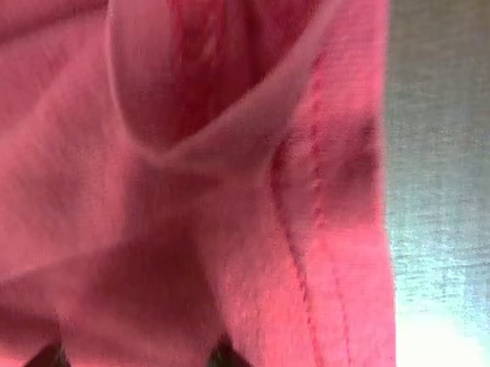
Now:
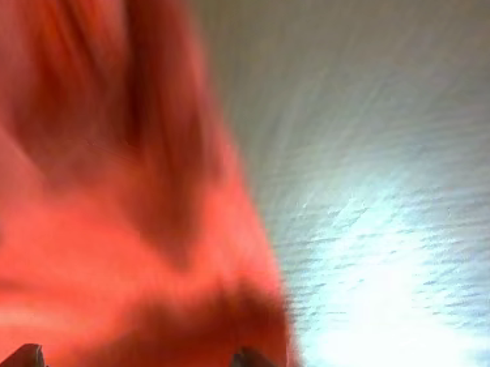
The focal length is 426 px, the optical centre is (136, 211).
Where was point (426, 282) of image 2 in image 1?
out of view
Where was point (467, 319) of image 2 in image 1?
out of view
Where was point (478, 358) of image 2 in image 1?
out of view
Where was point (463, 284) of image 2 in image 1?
out of view
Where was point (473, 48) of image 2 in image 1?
out of view
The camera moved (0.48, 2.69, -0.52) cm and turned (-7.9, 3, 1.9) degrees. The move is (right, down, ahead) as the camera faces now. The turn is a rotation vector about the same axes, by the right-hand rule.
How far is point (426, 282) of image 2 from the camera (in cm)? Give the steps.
In image 1: out of view, so can't triangulate
Estimated depth ≈ 11.5 cm
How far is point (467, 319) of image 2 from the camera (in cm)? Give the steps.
In image 1: out of view, so can't triangulate
Estimated depth ≈ 12.0 cm
